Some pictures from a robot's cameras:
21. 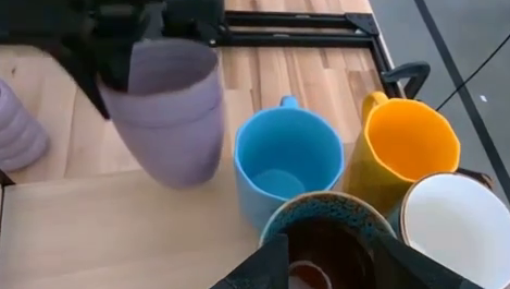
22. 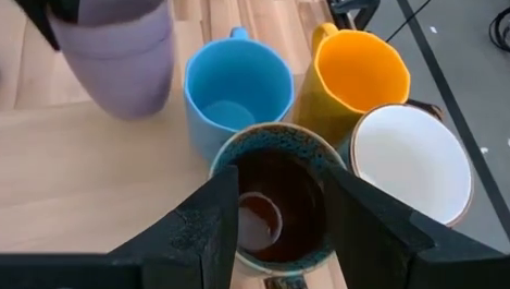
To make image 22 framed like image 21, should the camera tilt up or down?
Up.
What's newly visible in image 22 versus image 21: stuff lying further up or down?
Down.
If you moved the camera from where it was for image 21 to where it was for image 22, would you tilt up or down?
Down.
